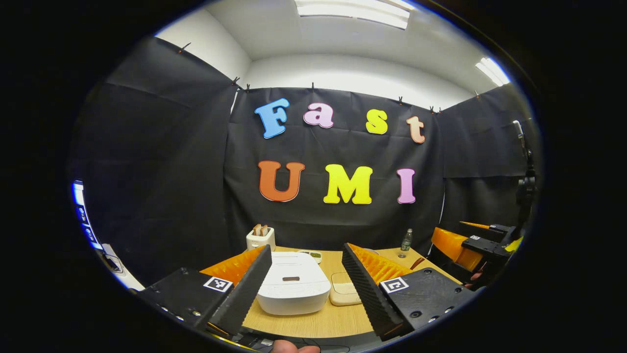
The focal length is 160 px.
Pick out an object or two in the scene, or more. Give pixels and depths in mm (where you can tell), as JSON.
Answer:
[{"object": "table", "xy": [319, 323]}, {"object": "shut rice cooker", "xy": [292, 289], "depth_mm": 315}]

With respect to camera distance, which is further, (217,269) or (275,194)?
(275,194)

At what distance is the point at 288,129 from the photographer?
41.06 inches

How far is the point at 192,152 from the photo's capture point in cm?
69.2

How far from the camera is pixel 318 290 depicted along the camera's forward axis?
12.42 inches

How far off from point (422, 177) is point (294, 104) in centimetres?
113.1

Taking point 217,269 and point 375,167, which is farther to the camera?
point 375,167

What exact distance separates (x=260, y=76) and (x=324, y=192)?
1.462 m

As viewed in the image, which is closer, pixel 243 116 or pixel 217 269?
pixel 217 269

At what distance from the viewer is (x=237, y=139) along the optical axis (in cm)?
99.3

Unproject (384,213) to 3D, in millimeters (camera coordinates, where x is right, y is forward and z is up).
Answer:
(498, 978, -266)

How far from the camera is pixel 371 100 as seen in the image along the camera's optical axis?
1031mm

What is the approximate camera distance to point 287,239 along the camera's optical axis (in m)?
0.981

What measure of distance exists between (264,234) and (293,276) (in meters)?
0.424

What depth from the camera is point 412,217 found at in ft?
3.120

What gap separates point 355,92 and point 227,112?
0.991 m

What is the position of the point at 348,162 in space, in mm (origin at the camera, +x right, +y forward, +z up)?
(241, 1041, 127)

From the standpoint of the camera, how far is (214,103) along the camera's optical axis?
0.782 meters
